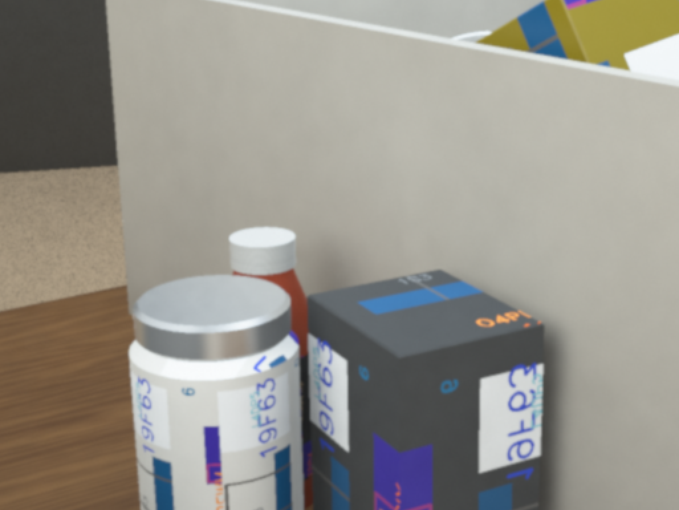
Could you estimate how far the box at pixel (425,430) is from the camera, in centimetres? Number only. 48.2
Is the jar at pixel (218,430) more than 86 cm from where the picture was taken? No.
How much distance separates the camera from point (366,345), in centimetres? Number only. 48.9
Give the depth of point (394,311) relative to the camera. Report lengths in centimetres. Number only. 51.0
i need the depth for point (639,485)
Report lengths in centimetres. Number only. 49.3
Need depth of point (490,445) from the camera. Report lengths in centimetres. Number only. 49.9
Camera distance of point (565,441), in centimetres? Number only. 52.4
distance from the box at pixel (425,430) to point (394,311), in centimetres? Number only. 5.3
